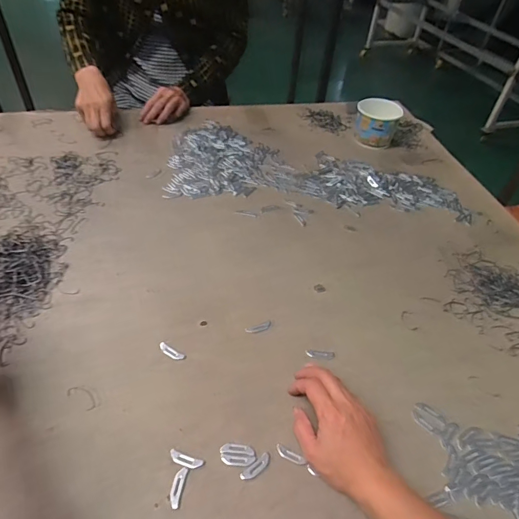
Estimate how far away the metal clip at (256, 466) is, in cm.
40.1
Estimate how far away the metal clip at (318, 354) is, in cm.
49.6
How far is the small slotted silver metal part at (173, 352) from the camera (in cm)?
48.5
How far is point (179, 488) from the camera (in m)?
0.381
